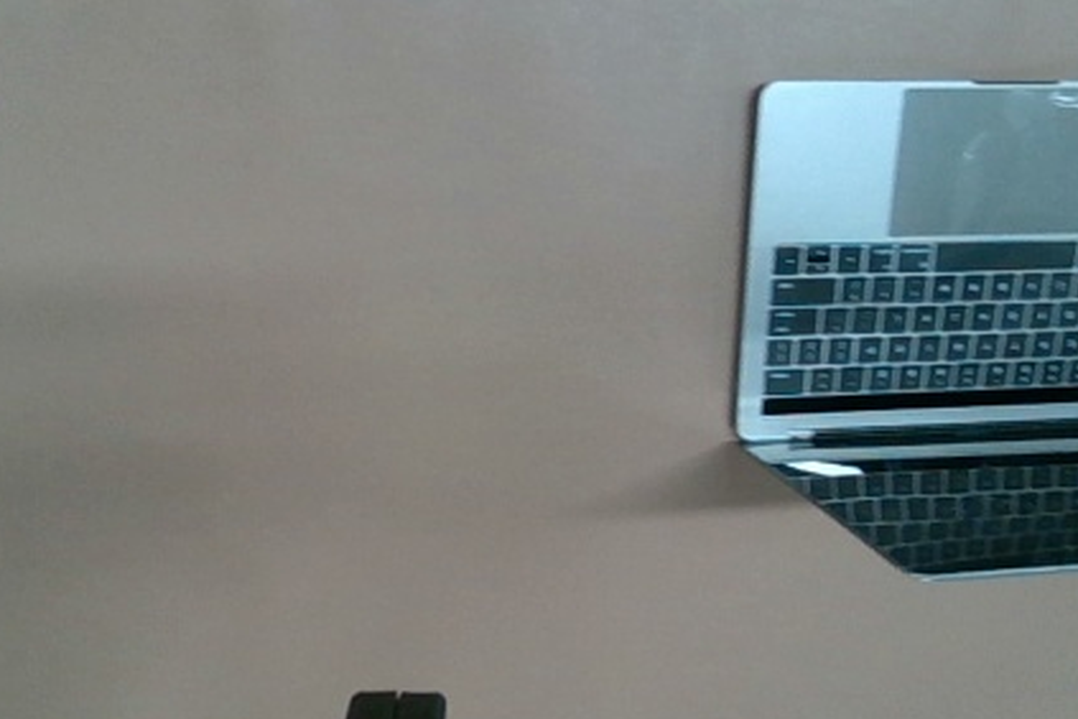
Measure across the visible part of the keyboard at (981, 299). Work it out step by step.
True size ~ 10.0 cm
Endpoints: (981, 243), (983, 404)
Size in the image = sqrt((983 - 981)**2 + (404 - 243)**2) = 161 px
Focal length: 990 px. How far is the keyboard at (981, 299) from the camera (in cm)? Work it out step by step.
Depth = focal length * true size / size in the image = 990 * 10.0 / 161 = 61.5 cm
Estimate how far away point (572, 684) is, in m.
0.641
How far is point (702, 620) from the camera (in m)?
0.637
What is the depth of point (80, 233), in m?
0.533
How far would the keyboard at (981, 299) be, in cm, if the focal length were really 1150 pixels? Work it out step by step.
Depth = focal length * true size / size in the image = 1150 * 10.0 / 161 = 71.4 cm
